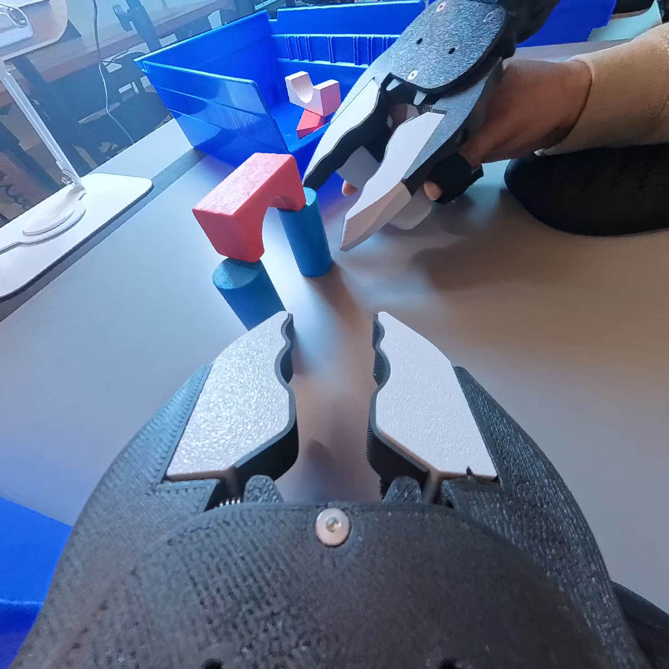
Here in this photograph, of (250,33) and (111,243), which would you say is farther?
(250,33)

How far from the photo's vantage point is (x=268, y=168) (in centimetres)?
15.7

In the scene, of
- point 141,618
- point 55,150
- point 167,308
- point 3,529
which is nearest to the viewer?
point 141,618

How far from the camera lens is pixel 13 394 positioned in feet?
0.70

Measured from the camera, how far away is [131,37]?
4.197 feet

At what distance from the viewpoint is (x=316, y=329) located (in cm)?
20.4

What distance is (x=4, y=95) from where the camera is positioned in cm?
100.8

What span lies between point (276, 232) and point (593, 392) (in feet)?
0.88

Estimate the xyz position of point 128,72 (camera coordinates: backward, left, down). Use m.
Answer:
(-1.579, 1.157, -1.475)

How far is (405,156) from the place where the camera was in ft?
0.55

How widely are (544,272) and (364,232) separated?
0.13 metres

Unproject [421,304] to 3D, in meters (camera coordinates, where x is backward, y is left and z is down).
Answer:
(-0.201, -0.062, -0.022)

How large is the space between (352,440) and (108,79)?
7.695 ft

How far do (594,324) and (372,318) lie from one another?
0.443 feet

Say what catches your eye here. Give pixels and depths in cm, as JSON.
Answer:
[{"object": "red arch block", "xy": [250, 206], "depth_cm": 14.3}, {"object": "blue bin", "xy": [217, 98], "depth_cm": 27.4}, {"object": "pale arch block", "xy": [304, 90], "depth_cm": 39.5}]

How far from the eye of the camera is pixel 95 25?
1.65 metres

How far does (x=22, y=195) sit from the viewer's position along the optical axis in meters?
1.18

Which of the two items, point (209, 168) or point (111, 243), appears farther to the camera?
point (209, 168)
